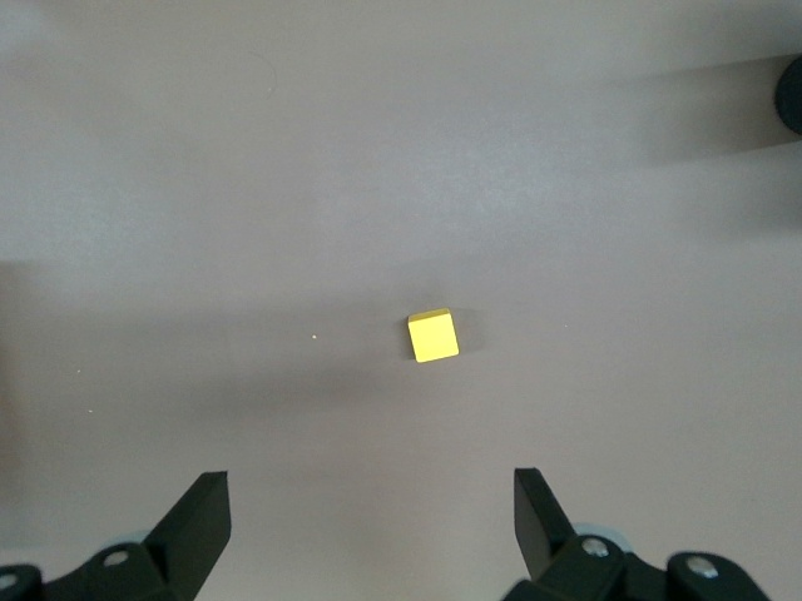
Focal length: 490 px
If the end effector travels 900 mm straight along where it's pointed, does it stop short of the small yellow cube at pixel (432, 332)?

No

Looking at the gripper, is the small yellow cube at pixel (432, 332) off to its left or its right?

Right

